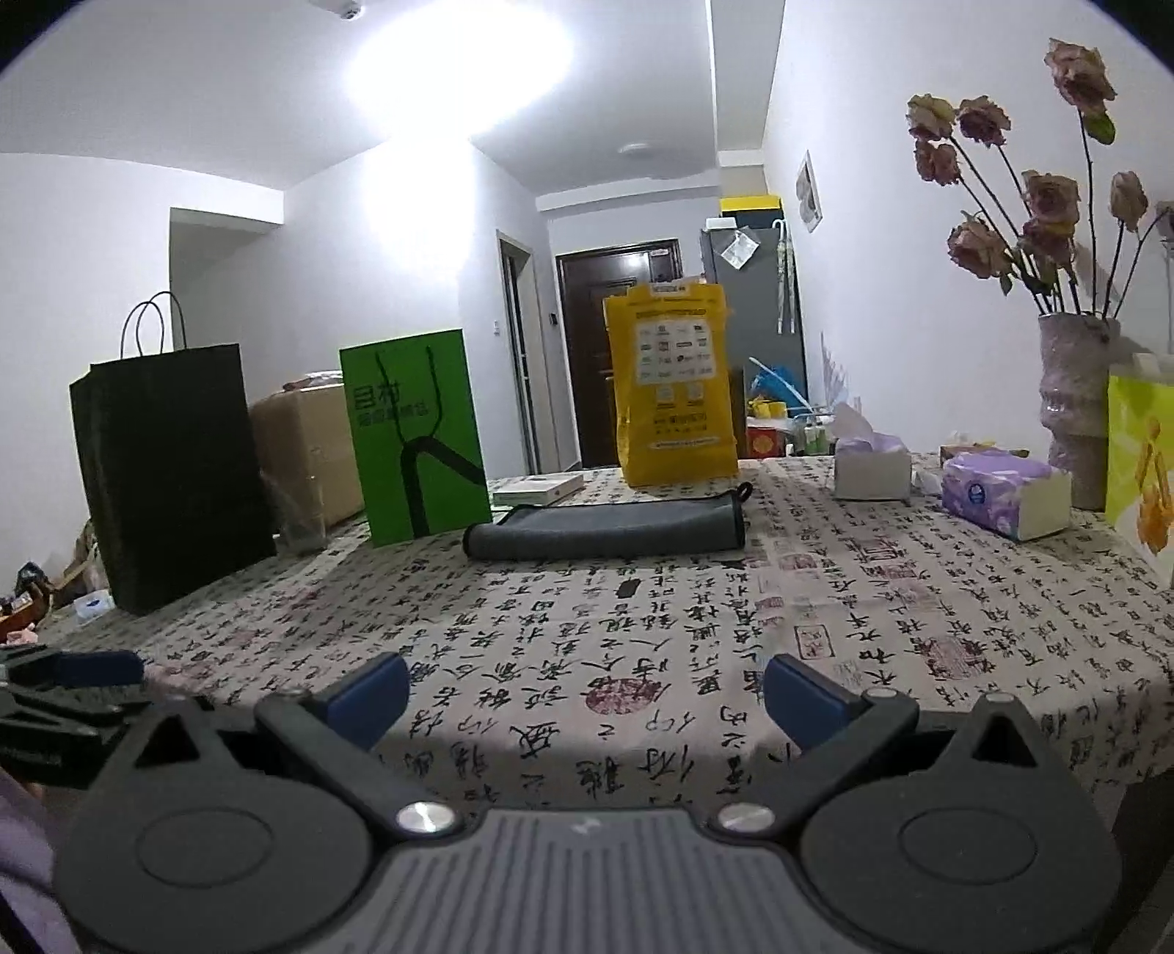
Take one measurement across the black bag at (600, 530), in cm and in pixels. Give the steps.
Actual size ≈ 29.5 cm
Edge pixels: (464, 544), (742, 516)
Size in the image = √((742 − 464)² + (544 − 516)²) = 279 px
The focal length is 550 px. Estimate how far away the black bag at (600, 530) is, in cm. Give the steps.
Depth = focal length × actual size ÷ size in the image = 550 × 29.5 ÷ 279 = 58.2 cm
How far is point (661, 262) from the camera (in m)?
4.732
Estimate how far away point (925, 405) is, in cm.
127.9
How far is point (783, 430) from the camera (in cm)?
222.6
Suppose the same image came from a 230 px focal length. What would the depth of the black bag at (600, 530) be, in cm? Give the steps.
Depth = focal length × actual size ÷ size in the image = 230 × 29.5 ÷ 279 = 24.3 cm
